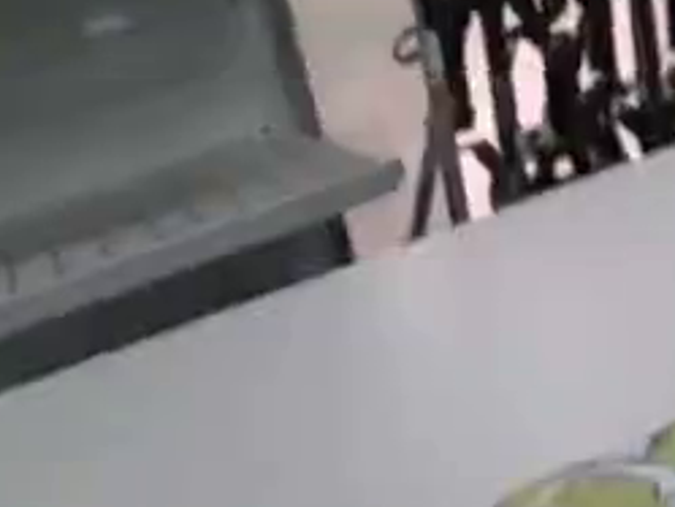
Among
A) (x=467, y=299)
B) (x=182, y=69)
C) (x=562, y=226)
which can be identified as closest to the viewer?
(x=467, y=299)

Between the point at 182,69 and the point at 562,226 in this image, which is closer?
the point at 562,226

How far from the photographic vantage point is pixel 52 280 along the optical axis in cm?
100.3

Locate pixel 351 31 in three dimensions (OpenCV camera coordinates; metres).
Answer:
(0.017, -0.340, 1.447)

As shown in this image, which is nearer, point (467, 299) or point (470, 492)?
point (470, 492)

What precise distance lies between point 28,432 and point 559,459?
299 mm

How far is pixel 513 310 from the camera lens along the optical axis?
0.507 metres

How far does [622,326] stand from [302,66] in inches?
39.46

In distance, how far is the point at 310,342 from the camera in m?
0.527

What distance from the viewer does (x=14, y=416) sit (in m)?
0.523

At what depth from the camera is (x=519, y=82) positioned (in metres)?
1.427

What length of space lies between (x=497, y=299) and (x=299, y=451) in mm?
170

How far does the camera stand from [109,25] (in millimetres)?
1295

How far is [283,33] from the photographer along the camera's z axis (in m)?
1.382

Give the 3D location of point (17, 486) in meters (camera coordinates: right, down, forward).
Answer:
(-0.165, 0.119, 0.439)

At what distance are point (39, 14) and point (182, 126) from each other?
0.822 feet

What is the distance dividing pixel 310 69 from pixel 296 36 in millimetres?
60

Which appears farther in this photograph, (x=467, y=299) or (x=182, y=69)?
(x=182, y=69)

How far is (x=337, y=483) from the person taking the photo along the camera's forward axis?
380 millimetres

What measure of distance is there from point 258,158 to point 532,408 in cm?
92.8

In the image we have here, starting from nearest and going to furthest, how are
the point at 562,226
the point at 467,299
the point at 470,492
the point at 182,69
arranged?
the point at 470,492
the point at 467,299
the point at 562,226
the point at 182,69

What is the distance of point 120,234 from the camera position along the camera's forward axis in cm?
110.5

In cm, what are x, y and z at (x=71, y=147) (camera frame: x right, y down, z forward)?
(-38.8, -15.1, 130.6)
